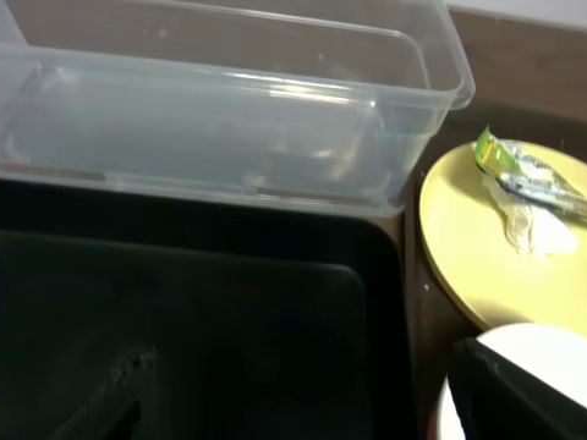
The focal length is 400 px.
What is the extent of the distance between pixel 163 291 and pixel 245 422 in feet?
0.284

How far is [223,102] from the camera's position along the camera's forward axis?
22.2 cm

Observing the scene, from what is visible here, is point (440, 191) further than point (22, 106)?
Yes

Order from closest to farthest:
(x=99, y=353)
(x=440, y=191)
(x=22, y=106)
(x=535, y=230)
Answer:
(x=99, y=353) → (x=22, y=106) → (x=535, y=230) → (x=440, y=191)

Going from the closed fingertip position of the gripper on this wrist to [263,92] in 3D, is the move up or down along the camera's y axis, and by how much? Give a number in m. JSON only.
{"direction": "up", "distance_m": 0.102}

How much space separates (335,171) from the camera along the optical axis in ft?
0.881

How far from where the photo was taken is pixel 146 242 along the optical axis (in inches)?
9.81

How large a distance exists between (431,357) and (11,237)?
261 millimetres

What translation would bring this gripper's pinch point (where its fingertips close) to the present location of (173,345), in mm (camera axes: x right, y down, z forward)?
(-66, 34, 120)

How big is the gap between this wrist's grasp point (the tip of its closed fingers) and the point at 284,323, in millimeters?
136

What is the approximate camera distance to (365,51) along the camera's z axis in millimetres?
329

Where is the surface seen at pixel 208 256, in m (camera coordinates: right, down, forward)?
(-0.053, 0.023, 0.250)

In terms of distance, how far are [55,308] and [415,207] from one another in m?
0.240

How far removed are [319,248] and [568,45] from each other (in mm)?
457

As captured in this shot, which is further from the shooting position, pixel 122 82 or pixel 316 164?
pixel 316 164

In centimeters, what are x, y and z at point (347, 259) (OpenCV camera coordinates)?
(3.4, 2.5, 24.8)

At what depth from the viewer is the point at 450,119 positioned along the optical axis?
355 millimetres

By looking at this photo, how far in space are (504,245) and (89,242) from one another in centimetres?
27.7

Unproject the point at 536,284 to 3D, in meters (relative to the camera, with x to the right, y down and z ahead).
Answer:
(0.163, 0.043, 0.261)

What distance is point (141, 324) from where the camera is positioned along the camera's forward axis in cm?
22.0

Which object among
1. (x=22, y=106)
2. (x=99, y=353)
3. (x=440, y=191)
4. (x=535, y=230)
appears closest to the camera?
(x=99, y=353)

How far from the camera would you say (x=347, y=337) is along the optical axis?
22.8 centimetres

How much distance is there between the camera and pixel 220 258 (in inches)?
9.82

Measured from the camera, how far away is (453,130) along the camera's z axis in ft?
1.144

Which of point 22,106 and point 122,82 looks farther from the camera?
point 22,106

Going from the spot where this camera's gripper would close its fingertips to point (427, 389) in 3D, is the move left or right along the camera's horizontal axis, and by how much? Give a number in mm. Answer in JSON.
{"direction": "right", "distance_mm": 72}

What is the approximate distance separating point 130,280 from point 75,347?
0.045 metres
